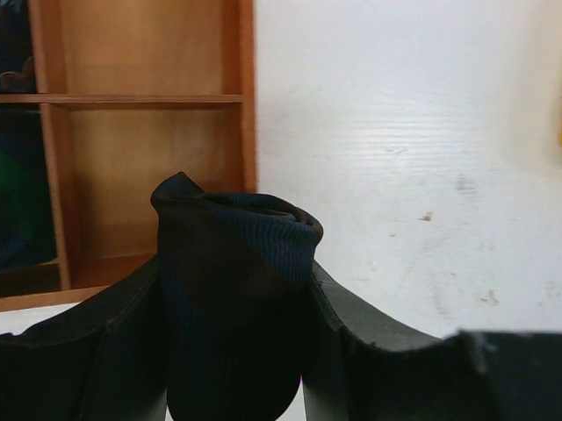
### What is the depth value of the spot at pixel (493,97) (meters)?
0.283 m, roughly.

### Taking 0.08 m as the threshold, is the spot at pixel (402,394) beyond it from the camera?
No.

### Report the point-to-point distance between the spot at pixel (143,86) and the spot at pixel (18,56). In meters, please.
About 0.069 m.

